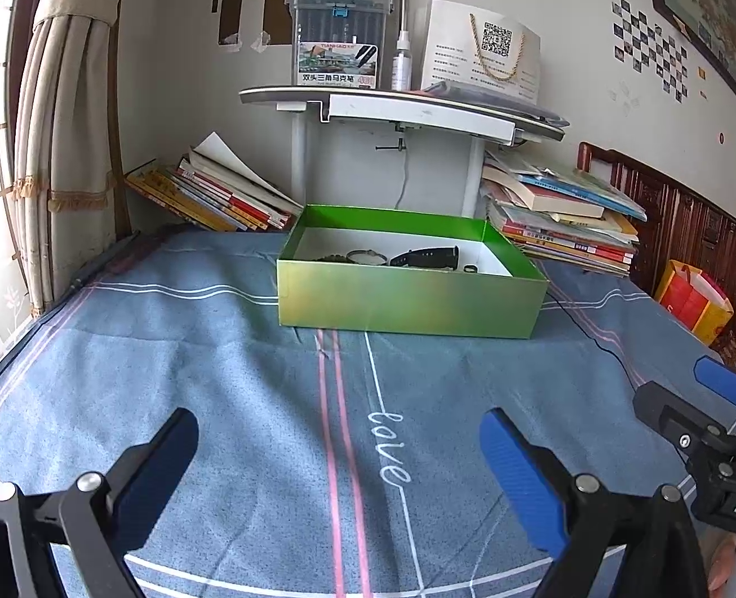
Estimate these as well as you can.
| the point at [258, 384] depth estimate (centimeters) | 26.1 |
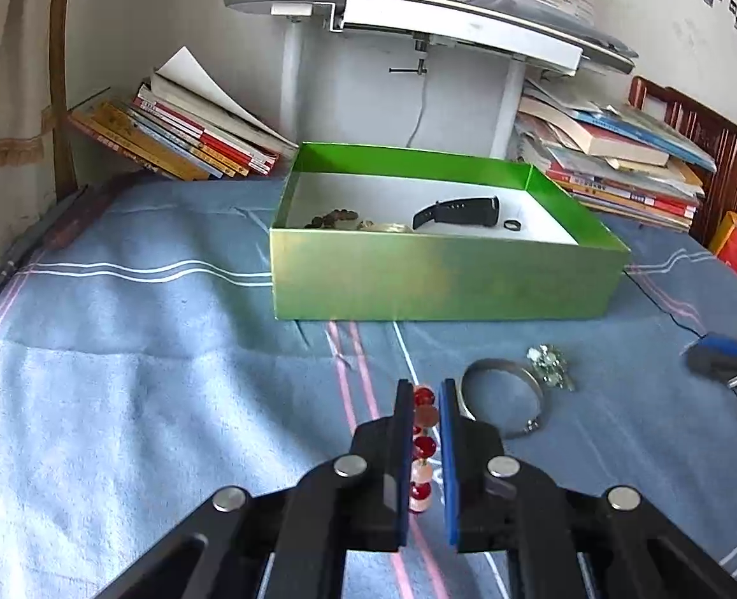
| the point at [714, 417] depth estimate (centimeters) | 21.1 |
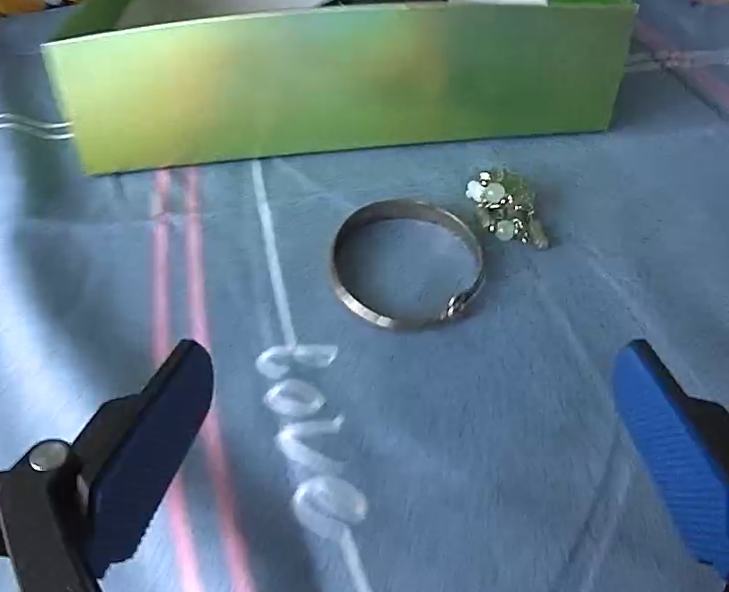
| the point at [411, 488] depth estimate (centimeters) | 15.4 |
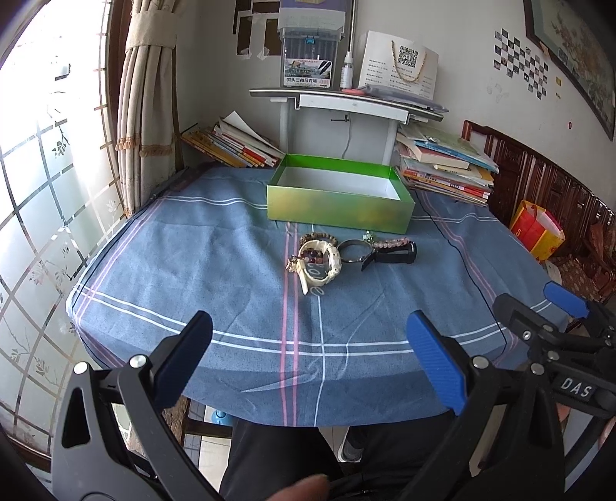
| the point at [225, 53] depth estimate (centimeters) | 54.8 |
